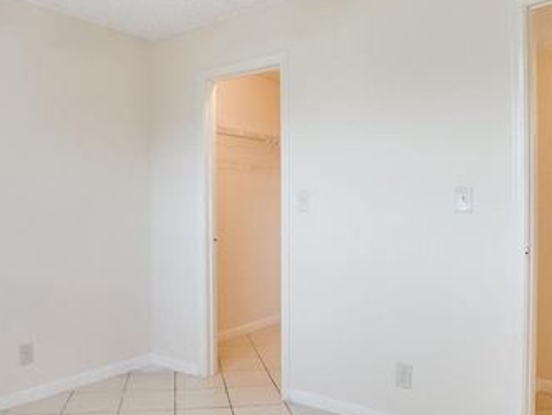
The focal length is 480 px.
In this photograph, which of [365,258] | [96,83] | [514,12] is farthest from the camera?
[96,83]

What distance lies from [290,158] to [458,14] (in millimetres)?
1107

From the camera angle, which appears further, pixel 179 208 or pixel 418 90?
pixel 179 208

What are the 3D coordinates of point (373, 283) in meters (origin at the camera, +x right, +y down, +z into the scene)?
(0.50, 0.40, 2.59)

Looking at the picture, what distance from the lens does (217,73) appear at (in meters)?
3.16

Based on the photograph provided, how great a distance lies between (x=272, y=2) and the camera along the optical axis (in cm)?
289

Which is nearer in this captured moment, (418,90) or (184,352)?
(418,90)

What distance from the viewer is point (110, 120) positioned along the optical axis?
323 centimetres

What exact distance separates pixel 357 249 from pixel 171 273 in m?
1.43

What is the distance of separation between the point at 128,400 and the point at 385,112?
219 cm

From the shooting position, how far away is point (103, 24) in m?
3.13

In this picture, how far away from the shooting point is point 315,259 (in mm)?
2778

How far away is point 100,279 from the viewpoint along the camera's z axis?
315 cm

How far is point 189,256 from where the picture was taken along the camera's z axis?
10.8ft

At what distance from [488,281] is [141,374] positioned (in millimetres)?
2276

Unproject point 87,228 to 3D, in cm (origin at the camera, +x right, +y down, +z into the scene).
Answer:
(-124, 14, 307)

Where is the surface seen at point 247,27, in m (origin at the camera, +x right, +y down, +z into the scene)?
(-0.19, -1.12, 3.03)

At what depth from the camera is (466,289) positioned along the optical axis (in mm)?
2345

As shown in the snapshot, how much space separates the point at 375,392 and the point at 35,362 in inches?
77.3

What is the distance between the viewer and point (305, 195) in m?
2.80

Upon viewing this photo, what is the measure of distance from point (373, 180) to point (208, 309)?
144 cm

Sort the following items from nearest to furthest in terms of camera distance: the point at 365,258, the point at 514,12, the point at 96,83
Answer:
the point at 514,12
the point at 365,258
the point at 96,83
